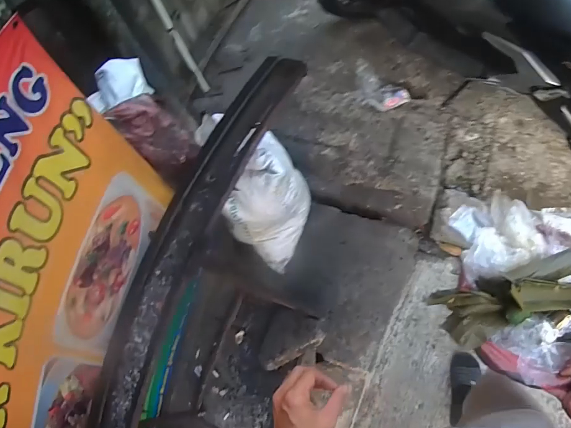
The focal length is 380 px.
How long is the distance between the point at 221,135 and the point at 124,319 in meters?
0.452

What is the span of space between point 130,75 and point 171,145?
241 mm

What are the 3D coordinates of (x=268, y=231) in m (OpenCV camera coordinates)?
(-0.064, 0.064, 1.407)

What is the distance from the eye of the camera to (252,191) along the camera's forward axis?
1242mm

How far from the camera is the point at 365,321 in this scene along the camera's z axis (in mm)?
1297

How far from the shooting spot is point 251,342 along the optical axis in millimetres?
1371

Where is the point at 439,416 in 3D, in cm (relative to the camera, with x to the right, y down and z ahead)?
(49.4, 69.6, 109.1)

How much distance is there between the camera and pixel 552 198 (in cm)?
125.3

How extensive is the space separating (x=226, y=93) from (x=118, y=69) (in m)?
0.874

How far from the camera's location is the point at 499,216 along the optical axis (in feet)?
1.743

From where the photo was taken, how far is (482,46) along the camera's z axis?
1.186 m

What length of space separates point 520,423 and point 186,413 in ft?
3.798

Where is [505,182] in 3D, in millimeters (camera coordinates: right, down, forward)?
(889, -152, 1382)

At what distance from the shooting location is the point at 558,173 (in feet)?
4.148

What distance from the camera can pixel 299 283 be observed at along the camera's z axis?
1.409 metres

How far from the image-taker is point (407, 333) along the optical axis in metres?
1.259
